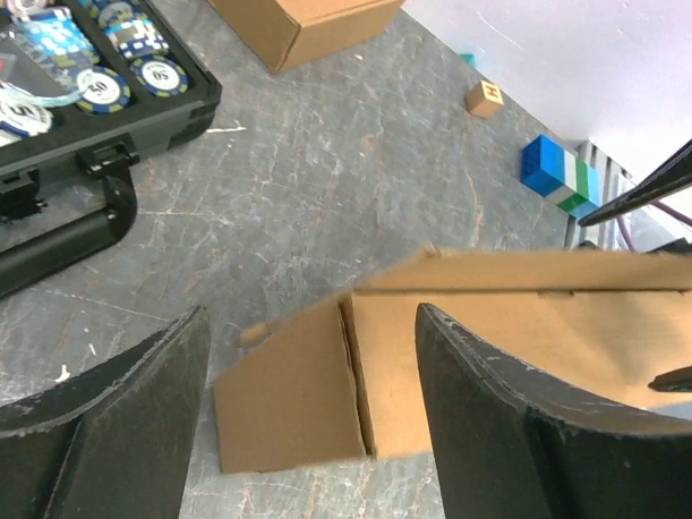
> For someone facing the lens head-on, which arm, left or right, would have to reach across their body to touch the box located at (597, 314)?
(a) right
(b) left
a
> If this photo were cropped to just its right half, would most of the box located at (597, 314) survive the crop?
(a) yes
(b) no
a
